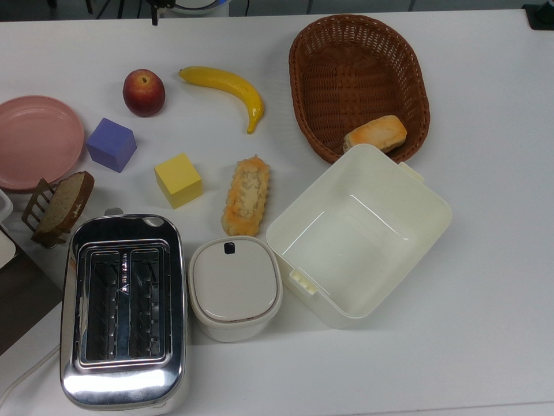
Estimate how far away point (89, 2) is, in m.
0.722
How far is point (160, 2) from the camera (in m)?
0.704
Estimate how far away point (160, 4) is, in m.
0.705
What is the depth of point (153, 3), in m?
0.699
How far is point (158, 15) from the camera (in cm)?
72.8
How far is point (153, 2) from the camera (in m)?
0.697
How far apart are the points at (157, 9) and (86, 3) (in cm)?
9.9
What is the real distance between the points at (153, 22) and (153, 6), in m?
0.035
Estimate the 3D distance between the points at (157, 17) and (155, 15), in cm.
0.4
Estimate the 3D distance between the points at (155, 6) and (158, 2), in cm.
0.7
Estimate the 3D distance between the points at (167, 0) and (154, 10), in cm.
3.3
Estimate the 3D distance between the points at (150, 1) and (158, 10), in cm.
2.4
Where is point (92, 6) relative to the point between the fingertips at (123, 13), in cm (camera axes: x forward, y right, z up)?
-1.2, -4.2, 0.6
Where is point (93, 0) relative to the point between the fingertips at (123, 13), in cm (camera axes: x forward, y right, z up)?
-0.9, -4.0, 1.6
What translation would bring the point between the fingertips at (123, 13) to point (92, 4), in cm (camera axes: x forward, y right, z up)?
-1.4, -4.1, 0.8
